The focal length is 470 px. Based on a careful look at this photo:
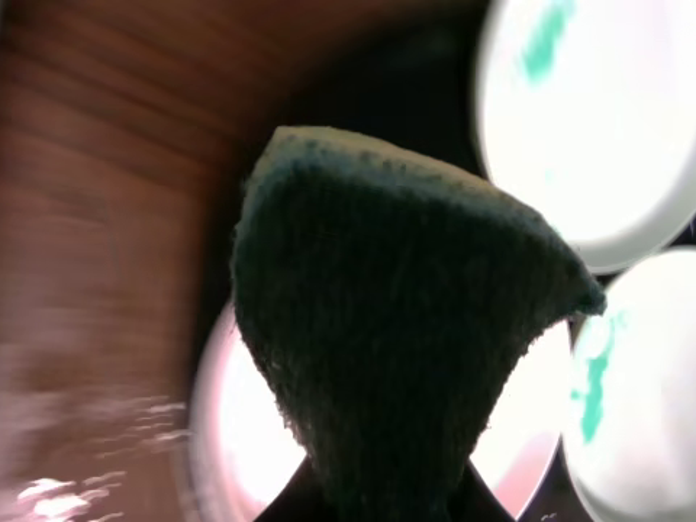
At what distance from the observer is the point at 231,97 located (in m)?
0.196

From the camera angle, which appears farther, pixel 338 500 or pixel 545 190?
pixel 545 190

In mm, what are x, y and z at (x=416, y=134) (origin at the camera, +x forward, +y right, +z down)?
(224, 33, -61)

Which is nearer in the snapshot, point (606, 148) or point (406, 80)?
point (406, 80)

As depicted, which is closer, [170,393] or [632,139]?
[170,393]

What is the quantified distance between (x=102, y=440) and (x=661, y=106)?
32.5 centimetres

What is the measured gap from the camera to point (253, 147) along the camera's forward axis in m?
0.200

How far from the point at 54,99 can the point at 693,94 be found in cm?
31.9

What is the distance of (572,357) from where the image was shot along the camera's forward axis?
0.861 ft

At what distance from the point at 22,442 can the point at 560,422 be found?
0.241 m

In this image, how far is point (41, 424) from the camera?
176 millimetres

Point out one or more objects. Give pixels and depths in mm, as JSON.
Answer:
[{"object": "tray", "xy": [411, 80], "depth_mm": 221}]

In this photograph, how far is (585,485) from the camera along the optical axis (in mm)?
268

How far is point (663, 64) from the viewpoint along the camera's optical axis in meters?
0.252

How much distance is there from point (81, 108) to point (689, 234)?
34.0cm

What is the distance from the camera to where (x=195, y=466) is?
19.6cm

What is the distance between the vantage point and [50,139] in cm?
17.4

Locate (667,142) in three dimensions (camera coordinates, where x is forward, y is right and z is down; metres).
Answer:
(0.263, 0.190, -0.070)
